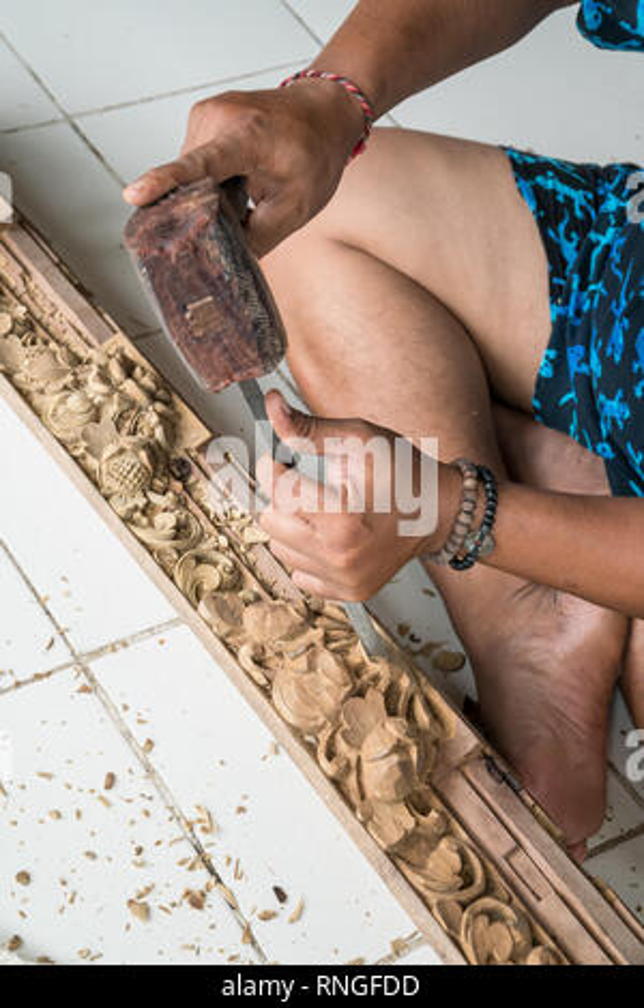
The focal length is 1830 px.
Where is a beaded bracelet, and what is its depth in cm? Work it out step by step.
Position in the image: (460, 517)
Opposite edges: (445, 565), (475, 466)
Size in pixels = sqrt((475 - 445)**2 + (565 - 466)**2) = 103 px
Real size ~ 5.9 cm
Distance = focal length * real size / size in pixels = 1830 * 5.9 / 103 = 104.8 cm
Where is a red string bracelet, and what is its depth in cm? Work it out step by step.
Position in the image: (353, 91)
Opposite edges: (299, 71), (372, 127)
Size in pixels = sqrt((372 - 299)**2 + (127 - 71)**2) = 92 px
Real size ~ 5.8 cm
Distance = focal length * real size / size in pixels = 1830 * 5.8 / 92 = 115.4 cm
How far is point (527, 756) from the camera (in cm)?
119.5
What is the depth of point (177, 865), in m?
1.13
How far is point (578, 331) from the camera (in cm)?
123.3
